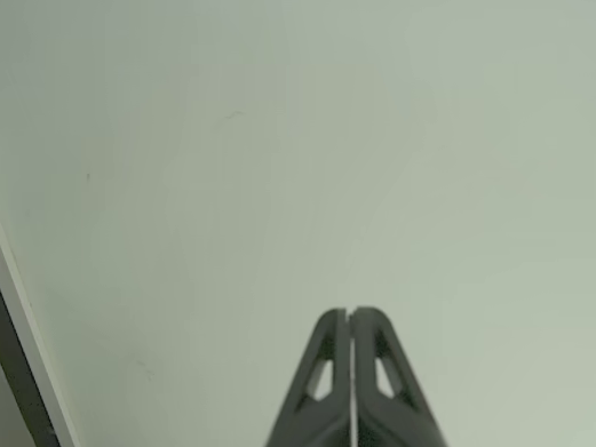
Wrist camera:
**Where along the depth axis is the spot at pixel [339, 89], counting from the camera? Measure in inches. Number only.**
24

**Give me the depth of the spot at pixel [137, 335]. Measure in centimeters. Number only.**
78

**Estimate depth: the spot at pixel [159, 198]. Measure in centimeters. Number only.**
69

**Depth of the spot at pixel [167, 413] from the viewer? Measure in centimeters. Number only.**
84

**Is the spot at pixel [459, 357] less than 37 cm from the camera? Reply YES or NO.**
NO.

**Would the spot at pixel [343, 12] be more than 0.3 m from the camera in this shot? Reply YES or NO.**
YES.

